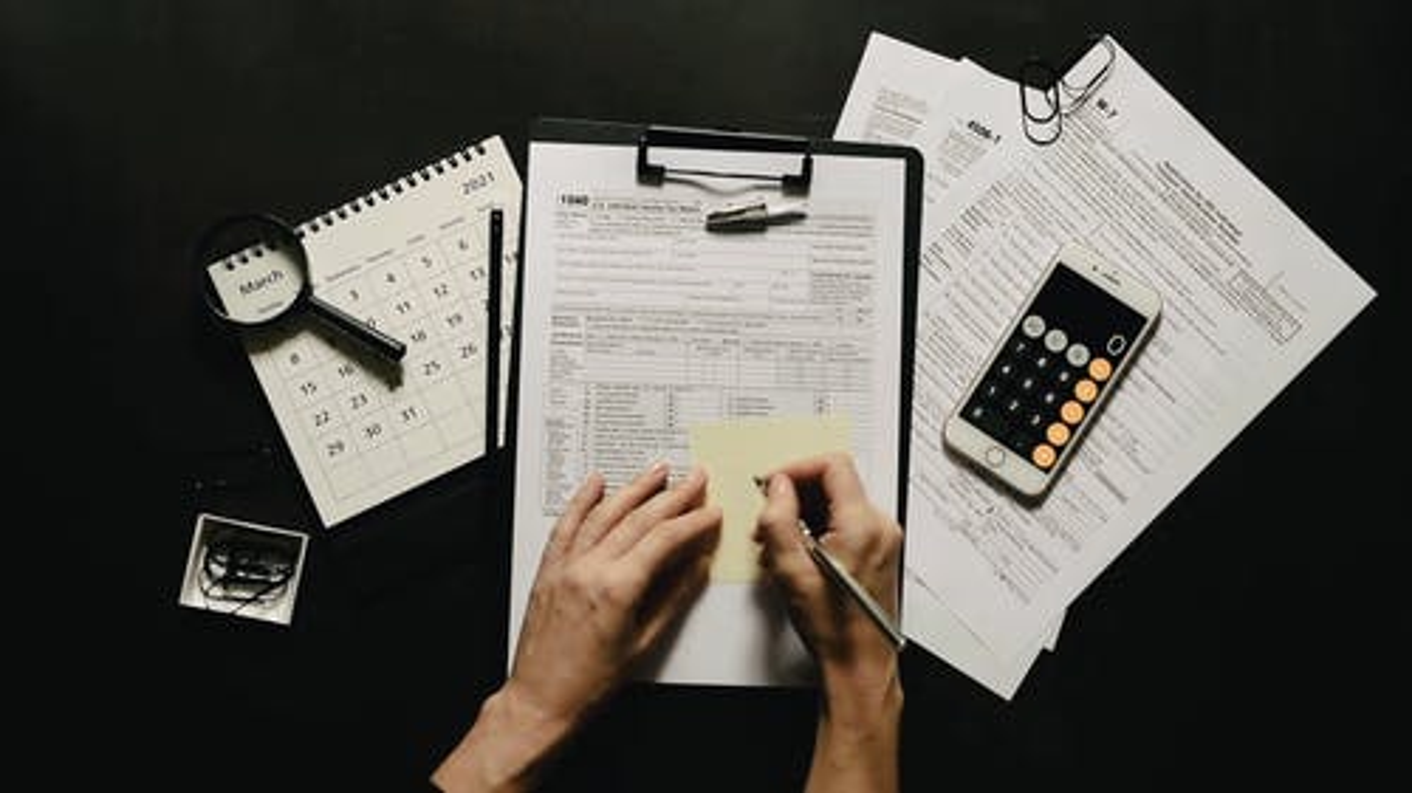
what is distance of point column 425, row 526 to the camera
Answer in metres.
0.899 m
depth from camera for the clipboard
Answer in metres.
0.910 m
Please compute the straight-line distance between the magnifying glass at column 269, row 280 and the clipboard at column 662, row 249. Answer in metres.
0.224 m
